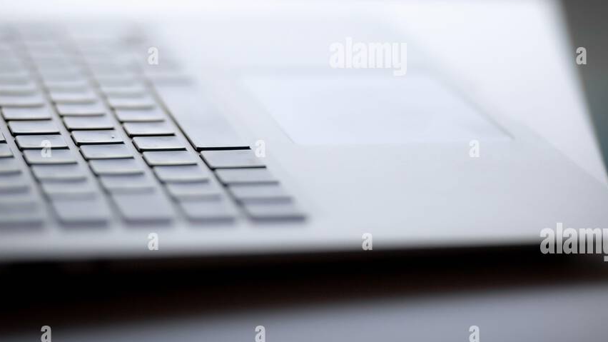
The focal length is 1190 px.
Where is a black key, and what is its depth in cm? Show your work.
Pixel: (198, 118)
Edge pixels: (160, 85), (239, 148)
Span in the image = √((239 − 160)² + (148 − 85)²) = 101 px
Actual span ≈ 3.4 cm
Distance from the camera = focal length × actual span / span in the image = 1190 × 3.4 / 101 = 40.1 cm
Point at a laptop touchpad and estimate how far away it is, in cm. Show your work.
Pixel: (370, 109)
Edge pixels: (253, 92), (509, 137)
Span in the image = √((509 − 253)² + (137 − 92)²) = 260 px
Actual span ≈ 9.3 cm
Distance from the camera = focal length × actual span / span in the image = 1190 × 9.3 / 260 = 42.6 cm
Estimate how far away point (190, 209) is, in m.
0.338
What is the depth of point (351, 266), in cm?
34.5
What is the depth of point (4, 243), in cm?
31.9
